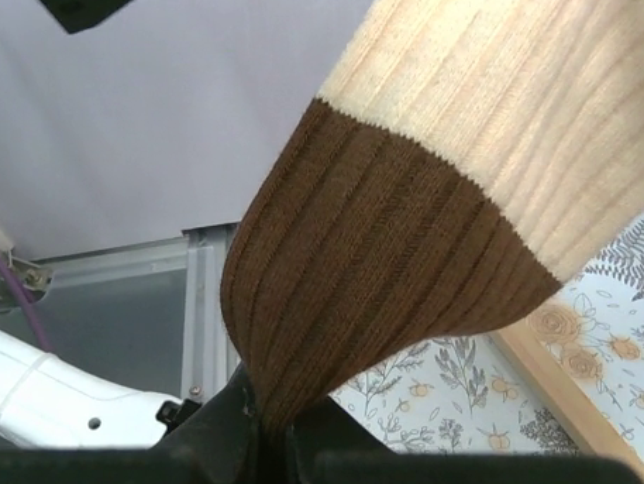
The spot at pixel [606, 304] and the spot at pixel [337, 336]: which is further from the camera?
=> Of the spot at pixel [606, 304] and the spot at pixel [337, 336], the more distant from the viewpoint is the spot at pixel [606, 304].
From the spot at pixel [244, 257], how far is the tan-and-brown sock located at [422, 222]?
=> Taking depth into account, the spot at pixel [244, 257] and the tan-and-brown sock located at [422, 222] are 30 millimetres apart.
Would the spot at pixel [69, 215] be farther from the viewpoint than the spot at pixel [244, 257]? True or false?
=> true
